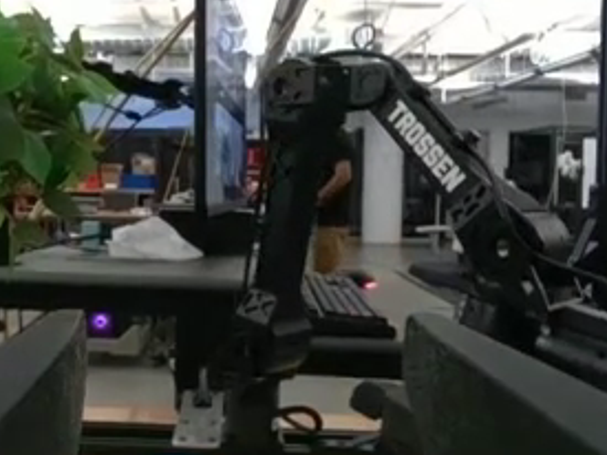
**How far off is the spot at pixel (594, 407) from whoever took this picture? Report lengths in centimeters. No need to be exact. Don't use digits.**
Eight centimetres.

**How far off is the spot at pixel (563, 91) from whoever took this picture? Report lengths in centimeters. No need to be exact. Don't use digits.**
Five hundred twenty-seven centimetres.

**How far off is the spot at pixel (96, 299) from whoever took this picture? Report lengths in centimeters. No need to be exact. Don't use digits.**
One hundred sixteen centimetres.

